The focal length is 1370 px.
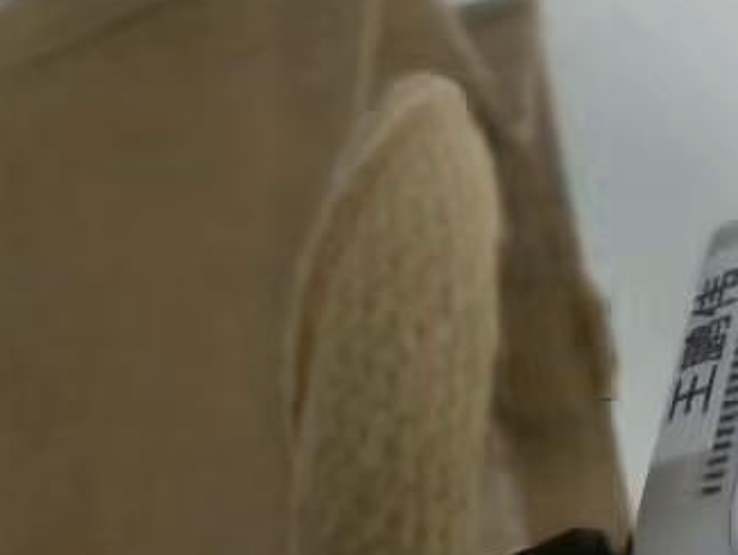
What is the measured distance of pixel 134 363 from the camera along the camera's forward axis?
42.4 cm

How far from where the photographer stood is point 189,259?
0.425 m

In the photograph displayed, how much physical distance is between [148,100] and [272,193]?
0.175 feet

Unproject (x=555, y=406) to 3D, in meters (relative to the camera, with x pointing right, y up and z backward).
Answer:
(0.069, -0.048, -0.510)

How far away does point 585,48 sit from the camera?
0.587 m

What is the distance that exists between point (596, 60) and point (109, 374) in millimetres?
267

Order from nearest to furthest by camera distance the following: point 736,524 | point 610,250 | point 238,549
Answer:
point 736,524, point 238,549, point 610,250

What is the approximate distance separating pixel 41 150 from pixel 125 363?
7.8 cm

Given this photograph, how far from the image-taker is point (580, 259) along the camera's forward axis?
54.8 cm

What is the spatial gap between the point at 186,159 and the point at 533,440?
0.555 ft

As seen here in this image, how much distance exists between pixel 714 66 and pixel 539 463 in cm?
20.2

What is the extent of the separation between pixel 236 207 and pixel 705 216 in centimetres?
23.5

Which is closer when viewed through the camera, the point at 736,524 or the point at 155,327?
the point at 736,524

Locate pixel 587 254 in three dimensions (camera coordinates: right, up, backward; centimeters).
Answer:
(8.8, 0.9, -55.8)

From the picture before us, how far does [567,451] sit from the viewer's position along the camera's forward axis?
19.97 inches

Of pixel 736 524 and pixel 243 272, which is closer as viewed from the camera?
pixel 736 524

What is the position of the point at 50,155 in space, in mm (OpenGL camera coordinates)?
(-103, 39, -446)

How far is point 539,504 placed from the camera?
1.638ft

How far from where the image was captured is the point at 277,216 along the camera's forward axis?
421 millimetres

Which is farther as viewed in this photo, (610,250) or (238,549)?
(610,250)

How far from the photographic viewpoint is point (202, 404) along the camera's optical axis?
414 mm

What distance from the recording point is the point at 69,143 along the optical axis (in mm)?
444

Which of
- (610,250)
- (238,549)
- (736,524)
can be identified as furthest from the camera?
(610,250)
